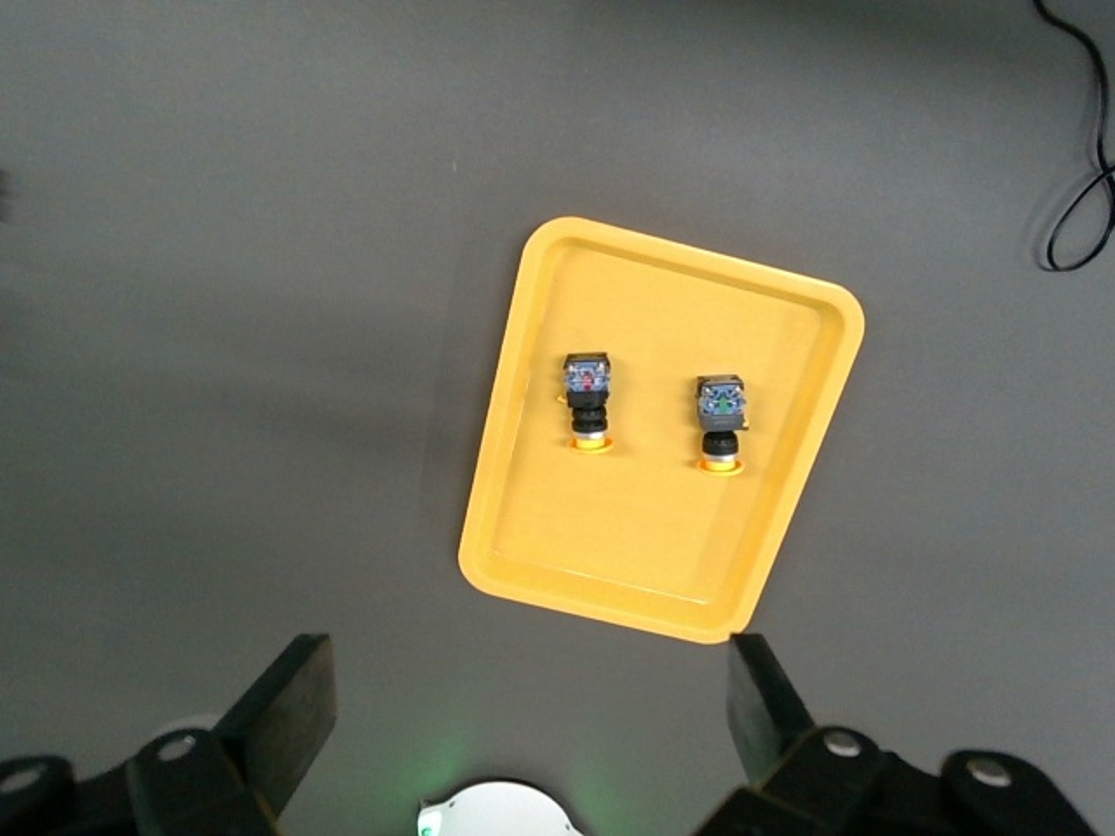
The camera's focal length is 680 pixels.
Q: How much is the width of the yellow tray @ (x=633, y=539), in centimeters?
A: Maybe 26.3 centimeters.
